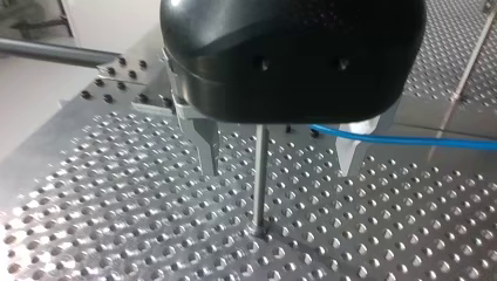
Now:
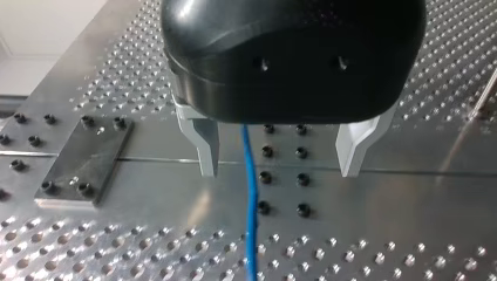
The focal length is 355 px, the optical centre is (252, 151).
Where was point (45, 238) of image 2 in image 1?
[139, 124]
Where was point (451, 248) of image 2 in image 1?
[415, 164]
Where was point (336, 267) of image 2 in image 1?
[331, 163]
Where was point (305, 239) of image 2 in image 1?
[312, 147]
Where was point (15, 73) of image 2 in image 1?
[84, 71]
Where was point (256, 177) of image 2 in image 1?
hidden
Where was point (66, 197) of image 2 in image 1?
[154, 104]
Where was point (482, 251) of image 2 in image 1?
[437, 168]
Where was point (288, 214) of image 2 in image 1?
[303, 134]
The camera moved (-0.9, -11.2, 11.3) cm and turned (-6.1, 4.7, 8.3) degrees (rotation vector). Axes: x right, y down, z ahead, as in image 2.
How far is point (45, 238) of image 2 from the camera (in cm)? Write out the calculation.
Same point in image 1: (139, 124)
Lens distortion: small
Without the rotation = (139, 124) rotated by (6.1, -4.7, -8.3) degrees = (99, 104)
Parallax in y = 104 − 238 = -134 px
Pixels from centre = 104 − 151 = -47 px
Depth = (focal length × move down − pixels from centre × move ahead) ÷ parallax = (355 × (-11.2) − (-47) × 11.3) ÷ (-134) = (-3976 − (-531.1)) ÷ (-134) = -3444.9 ÷ (-134) = 25.7 cm
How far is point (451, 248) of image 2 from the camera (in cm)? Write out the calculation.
Same point in image 1: (415, 164)
Lens distortion: small
Without the rotation = (415, 164) rotated by (6.1, -4.7, -8.3) degrees = (379, 105)
Parallax in y = 105 − 248 = -143 px
Pixels from centre = 105 − 151 = -46 px
Depth = (focal length × move down − pixels from centre × move ahead) ÷ parallax = (355 × (-11.2) − (-46) × 11.3) ÷ (-143) = (-3976 − (-519.8)) ÷ (-143) = -3456.2 ÷ (-143) = 24.2 cm
